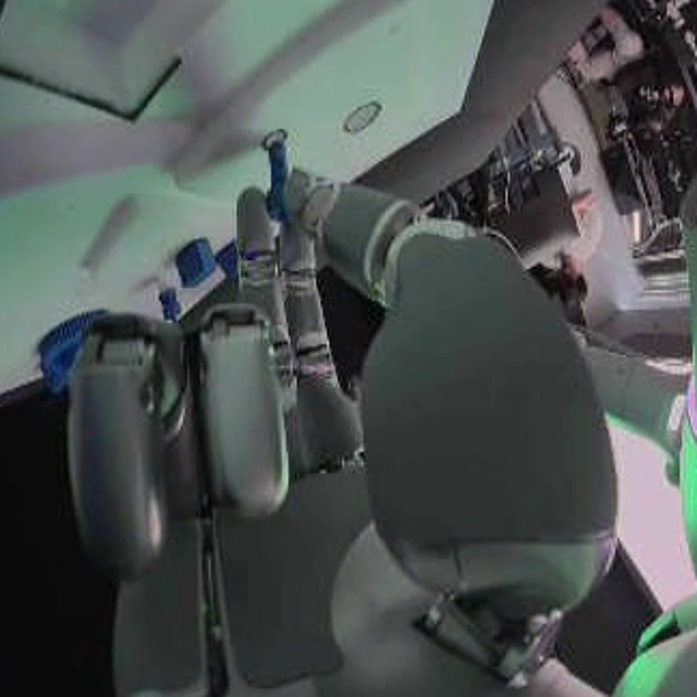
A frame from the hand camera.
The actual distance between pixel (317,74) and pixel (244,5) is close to 1.7 in.
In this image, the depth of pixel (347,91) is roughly 4.2 in.
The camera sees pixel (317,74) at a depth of 3.5 in.
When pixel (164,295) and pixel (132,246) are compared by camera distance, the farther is pixel (164,295).
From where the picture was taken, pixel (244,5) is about 2.0 in away.
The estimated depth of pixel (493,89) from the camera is 7.7 in.
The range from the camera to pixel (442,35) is 4.0 in.
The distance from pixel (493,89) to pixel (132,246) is 11.4 in.
